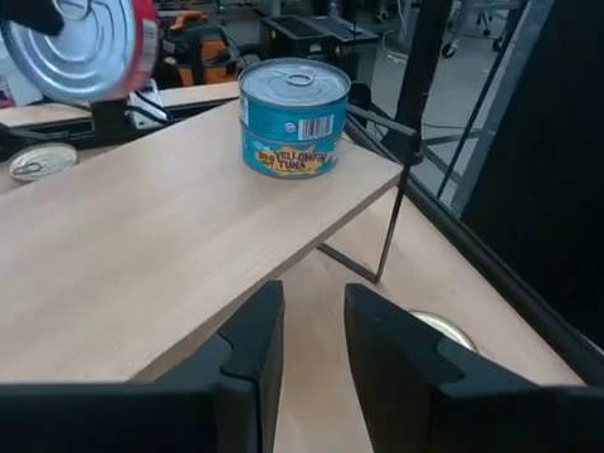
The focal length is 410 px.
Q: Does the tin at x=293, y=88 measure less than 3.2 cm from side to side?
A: no
